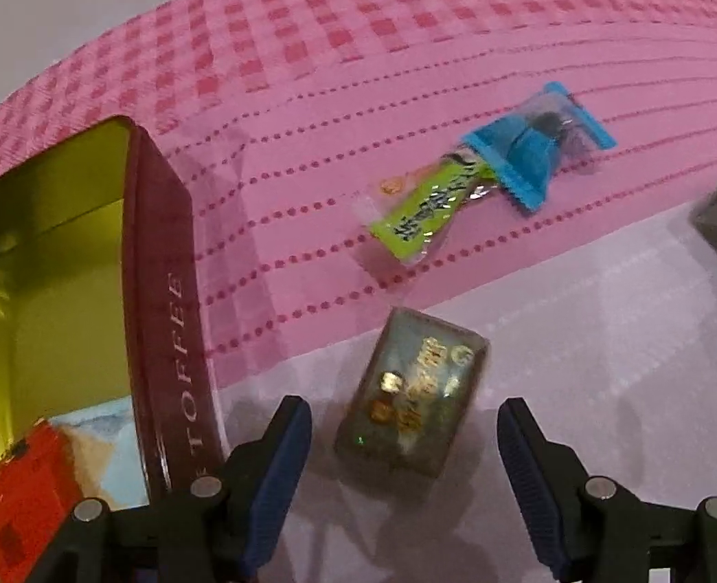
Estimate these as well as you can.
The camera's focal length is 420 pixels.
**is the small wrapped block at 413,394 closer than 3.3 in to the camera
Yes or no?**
No.

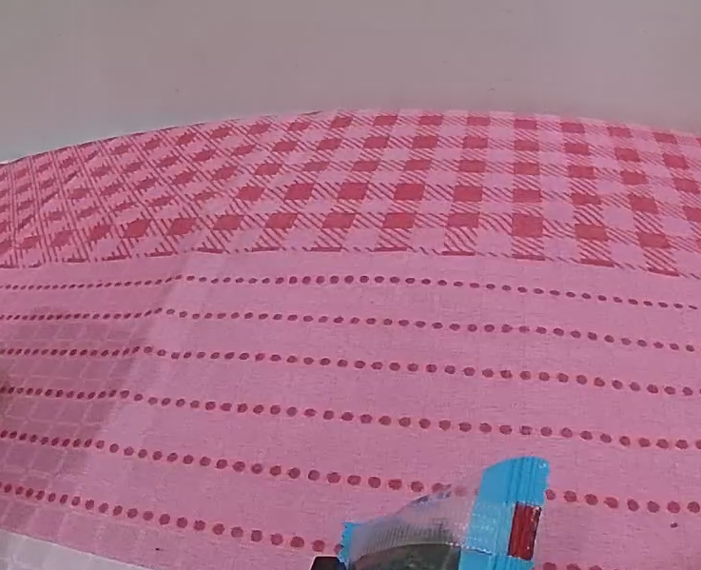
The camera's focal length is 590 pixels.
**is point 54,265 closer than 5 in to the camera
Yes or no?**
No.

